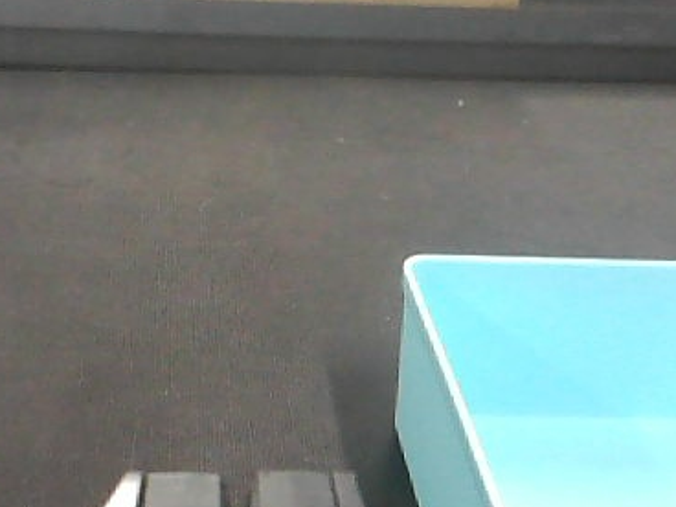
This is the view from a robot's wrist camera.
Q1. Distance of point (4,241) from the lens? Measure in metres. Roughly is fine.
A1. Approximately 0.62 m.

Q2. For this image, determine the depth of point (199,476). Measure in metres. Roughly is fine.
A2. Maybe 0.11 m.

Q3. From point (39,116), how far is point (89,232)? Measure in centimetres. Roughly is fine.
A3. Estimated: 22 cm.

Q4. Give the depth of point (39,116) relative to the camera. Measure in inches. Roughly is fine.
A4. It's roughly 32 in from the lens.

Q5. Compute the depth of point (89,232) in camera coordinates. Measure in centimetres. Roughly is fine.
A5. Point (89,232) sits about 64 cm away.

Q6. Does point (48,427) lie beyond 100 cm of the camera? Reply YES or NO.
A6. NO

